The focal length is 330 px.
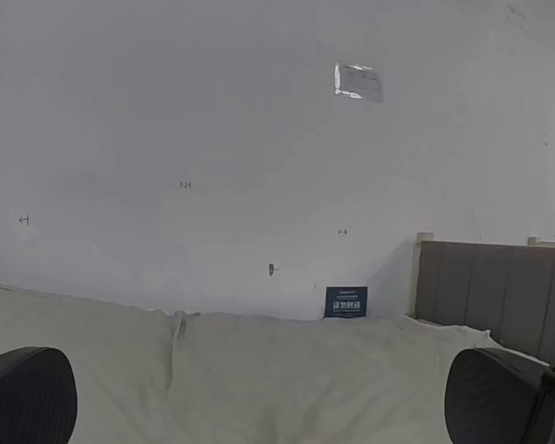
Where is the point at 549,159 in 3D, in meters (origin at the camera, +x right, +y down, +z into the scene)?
(1.654, -0.329, 1.544)

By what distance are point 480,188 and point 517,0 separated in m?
1.531

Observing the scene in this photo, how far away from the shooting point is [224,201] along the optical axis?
1.184 meters

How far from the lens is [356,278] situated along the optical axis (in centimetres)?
127.8

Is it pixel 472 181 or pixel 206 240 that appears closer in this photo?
pixel 206 240

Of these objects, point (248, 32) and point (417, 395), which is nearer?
point (417, 395)

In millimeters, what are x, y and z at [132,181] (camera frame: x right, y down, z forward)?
(-527, -141, 1119)

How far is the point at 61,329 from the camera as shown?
0.703m

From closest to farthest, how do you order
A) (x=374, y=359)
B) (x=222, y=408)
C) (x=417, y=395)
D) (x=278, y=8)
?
(x=222, y=408) < (x=417, y=395) < (x=374, y=359) < (x=278, y=8)

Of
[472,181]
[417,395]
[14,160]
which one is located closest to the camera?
[417,395]

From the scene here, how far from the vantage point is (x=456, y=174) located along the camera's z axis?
1.383m

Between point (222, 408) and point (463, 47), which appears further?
point (463, 47)

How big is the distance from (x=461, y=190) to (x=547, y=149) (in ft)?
2.775

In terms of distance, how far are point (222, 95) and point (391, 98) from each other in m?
0.729

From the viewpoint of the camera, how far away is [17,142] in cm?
102.0

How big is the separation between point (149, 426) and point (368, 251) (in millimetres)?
1047

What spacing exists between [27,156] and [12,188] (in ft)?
0.463

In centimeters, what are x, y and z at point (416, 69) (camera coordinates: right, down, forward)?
(66.0, -69.6, 135.2)

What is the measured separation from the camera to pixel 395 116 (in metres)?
1.325

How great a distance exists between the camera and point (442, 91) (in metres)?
1.379

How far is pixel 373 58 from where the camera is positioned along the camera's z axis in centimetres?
130.8

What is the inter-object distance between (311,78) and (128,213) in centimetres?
88.6

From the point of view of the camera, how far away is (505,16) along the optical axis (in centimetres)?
150.9
